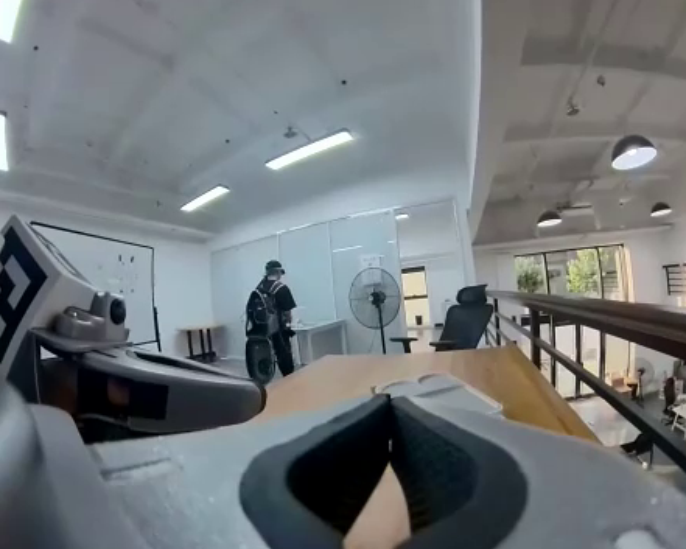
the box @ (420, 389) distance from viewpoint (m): 0.5
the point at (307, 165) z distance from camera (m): 4.0
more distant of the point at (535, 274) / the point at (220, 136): point at (535, 274)
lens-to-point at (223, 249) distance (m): 5.2
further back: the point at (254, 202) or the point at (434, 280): point at (434, 280)
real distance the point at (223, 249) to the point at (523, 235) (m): 7.0
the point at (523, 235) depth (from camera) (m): 4.6
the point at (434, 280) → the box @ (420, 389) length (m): 5.6
